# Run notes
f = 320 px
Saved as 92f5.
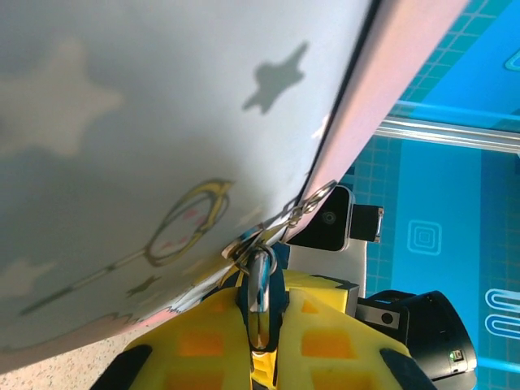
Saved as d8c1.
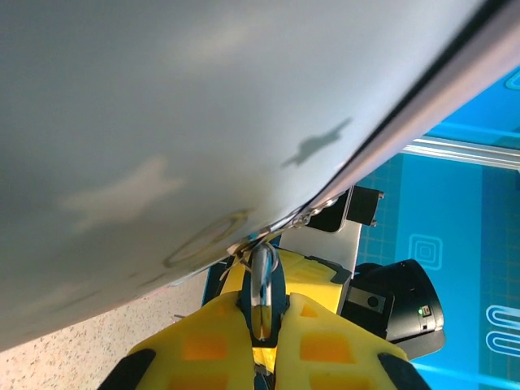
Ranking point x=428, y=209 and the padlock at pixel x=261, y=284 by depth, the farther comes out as point x=428, y=209.
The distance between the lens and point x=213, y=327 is 0.071 m.
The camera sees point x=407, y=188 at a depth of 0.761 m.
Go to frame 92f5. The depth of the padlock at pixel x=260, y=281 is 0.080 m.
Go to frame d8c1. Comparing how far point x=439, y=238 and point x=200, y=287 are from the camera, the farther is point x=439, y=238.
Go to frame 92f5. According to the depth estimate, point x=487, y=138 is 0.743 m from the camera.
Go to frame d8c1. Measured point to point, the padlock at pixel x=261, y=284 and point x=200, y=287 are 0.564 m apart.
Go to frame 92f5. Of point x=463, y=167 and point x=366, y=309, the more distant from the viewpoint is point x=463, y=167.
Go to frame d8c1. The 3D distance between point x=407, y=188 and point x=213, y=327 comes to 0.783 m.
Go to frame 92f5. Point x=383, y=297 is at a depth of 0.255 m.
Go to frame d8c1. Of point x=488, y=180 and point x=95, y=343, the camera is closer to point x=95, y=343.
